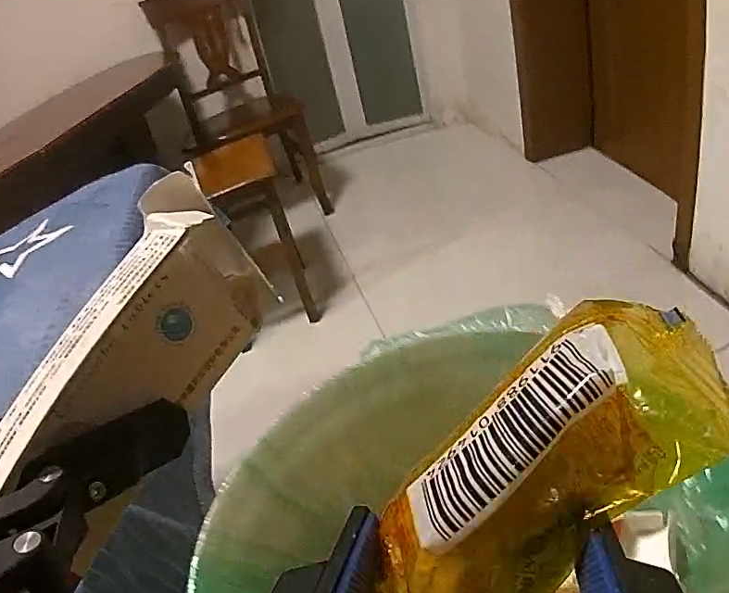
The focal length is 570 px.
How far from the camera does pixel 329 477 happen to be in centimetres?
30.0

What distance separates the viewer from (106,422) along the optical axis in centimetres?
14.7

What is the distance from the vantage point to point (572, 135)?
2.02 meters

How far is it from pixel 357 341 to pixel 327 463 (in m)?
1.17

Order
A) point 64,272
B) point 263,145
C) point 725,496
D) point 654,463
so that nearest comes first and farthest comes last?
point 654,463 → point 725,496 → point 64,272 → point 263,145

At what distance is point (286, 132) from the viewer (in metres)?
1.94

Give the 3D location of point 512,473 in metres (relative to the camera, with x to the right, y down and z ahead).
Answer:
(0.026, 0.032, 0.097)

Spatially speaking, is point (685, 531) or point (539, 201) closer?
point (685, 531)

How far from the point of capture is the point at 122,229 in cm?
52.3

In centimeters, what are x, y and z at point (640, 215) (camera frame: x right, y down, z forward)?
(84.6, -27.5, 162.4)

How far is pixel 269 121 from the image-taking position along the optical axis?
187.4 cm

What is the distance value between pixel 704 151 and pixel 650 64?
56.4 cm

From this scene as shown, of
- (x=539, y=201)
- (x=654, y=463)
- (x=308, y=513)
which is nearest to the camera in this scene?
(x=654, y=463)

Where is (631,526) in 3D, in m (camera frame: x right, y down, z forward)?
(0.121, 0.105, 0.226)

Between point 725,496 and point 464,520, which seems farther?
point 725,496

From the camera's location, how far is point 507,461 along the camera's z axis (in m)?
0.10

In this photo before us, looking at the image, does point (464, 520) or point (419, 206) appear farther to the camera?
point (419, 206)

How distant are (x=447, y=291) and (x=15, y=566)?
1.48 m

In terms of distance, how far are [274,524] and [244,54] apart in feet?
7.11

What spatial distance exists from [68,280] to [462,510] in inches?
17.79

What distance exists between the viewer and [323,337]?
151.7 cm

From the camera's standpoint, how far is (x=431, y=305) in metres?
1.51

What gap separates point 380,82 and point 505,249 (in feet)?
3.91
